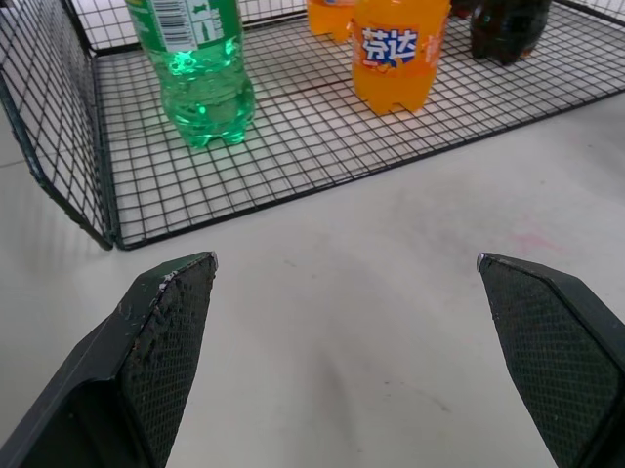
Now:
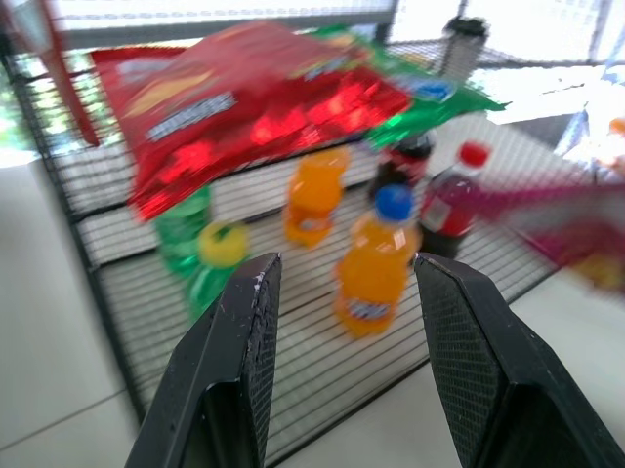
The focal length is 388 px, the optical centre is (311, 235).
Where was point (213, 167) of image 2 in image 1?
out of view
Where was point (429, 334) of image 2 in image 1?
on the gripper
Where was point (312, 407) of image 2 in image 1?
[306, 168]
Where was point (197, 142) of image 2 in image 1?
out of view
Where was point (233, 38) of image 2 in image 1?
out of view
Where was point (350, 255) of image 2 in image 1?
out of view
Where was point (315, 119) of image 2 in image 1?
out of view
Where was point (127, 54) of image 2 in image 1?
out of view
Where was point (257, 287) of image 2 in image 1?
on the gripper
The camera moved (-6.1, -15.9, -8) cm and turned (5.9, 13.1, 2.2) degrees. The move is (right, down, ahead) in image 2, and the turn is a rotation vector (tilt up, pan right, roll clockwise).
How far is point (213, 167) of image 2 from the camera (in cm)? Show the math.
Match in image 1: out of view, so can't triangulate
Estimated depth ≈ 17.6 cm
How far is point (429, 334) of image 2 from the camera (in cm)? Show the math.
Match in image 1: it moves with the camera, so can't triangulate
Estimated depth ≈ 9.8 cm
